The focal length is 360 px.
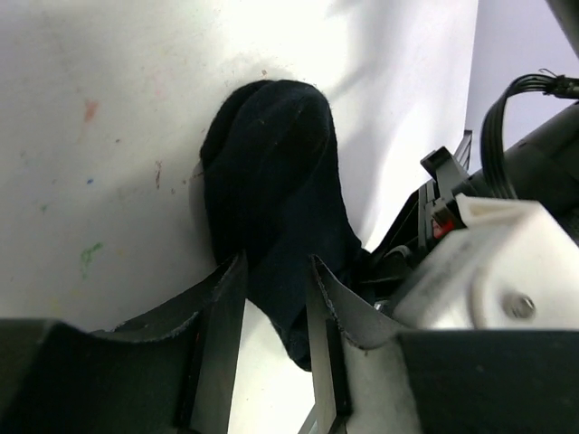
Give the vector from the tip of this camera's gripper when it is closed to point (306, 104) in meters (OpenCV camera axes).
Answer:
(0.014, -0.067, 0.002)

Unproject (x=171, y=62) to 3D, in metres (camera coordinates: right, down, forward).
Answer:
(-0.036, -0.048, 0.108)

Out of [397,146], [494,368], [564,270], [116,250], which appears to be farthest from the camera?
[397,146]

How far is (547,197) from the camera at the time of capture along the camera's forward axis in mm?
133

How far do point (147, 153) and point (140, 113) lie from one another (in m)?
0.012

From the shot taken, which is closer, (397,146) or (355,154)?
(355,154)

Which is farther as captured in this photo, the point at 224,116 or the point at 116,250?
the point at 224,116

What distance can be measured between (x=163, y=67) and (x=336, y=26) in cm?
11.0

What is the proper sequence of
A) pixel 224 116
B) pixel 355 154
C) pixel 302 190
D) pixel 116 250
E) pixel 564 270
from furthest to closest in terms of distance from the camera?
pixel 355 154 > pixel 302 190 > pixel 224 116 > pixel 116 250 > pixel 564 270

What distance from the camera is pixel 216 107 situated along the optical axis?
4.96 inches

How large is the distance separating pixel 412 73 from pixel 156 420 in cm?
30.1

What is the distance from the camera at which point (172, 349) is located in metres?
0.060

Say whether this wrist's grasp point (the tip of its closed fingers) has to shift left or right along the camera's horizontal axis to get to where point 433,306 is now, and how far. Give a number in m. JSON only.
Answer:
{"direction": "right", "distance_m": 0.037}

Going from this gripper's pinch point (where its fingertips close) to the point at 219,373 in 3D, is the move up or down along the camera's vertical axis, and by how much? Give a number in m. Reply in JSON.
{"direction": "down", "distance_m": 0.026}

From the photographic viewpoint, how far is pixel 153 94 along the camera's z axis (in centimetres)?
10.5

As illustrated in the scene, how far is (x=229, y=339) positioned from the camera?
11.3 cm

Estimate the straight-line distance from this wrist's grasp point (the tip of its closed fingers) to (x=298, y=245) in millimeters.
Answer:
33

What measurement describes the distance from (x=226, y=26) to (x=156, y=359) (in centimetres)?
11.1

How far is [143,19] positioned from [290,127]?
68 mm

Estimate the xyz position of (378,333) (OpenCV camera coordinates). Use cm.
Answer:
(1.8, 2.3, 7.1)

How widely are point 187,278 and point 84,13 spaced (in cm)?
8.8

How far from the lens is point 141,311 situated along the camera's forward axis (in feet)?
0.388

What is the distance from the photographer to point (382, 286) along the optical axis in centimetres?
21.6

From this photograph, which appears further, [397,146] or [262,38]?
[397,146]

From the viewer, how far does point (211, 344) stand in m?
0.088

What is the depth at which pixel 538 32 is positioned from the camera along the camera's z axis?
0.449 meters

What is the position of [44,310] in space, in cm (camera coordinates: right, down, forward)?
(-6.4, 2.4, 9.2)
